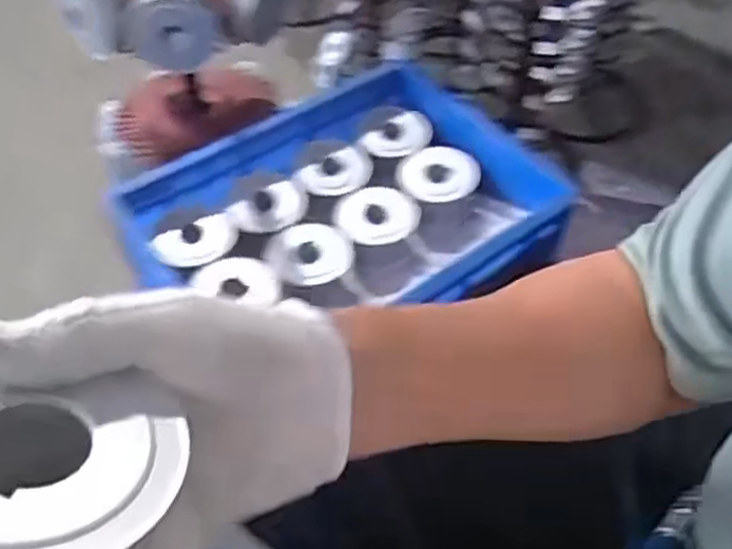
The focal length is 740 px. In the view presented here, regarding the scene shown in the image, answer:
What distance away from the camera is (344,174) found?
0.847m

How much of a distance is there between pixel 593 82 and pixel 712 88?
27.0cm

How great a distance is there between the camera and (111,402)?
0.229 m

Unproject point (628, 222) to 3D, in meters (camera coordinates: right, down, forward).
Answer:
(0.401, -0.080, 1.131)

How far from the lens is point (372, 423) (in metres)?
0.302

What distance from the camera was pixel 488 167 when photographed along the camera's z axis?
2.819 ft

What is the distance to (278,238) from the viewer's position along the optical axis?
0.793 m

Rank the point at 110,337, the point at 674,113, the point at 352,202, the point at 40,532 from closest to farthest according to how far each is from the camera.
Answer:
the point at 40,532, the point at 110,337, the point at 352,202, the point at 674,113

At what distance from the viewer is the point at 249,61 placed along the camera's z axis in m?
1.110

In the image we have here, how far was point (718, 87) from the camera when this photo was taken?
1.366 metres

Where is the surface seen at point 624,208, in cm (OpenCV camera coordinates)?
(38.9, -9.9, 111.1)

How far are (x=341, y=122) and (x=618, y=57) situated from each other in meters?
0.604

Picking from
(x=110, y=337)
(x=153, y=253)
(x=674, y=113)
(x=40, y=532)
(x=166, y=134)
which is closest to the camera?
(x=40, y=532)

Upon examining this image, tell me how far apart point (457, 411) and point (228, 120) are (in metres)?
0.816

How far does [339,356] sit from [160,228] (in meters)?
0.559

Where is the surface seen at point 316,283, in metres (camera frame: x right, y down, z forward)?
(-0.050, 0.009, 0.756)

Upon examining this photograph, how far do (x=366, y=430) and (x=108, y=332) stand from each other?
118 mm

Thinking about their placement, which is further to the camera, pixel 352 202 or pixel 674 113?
pixel 674 113

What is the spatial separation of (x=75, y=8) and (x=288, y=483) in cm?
74.2

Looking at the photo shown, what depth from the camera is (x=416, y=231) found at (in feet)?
2.772

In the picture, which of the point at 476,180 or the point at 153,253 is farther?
the point at 476,180

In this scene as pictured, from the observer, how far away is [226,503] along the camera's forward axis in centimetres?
27.0

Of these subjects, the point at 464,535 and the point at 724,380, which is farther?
the point at 464,535
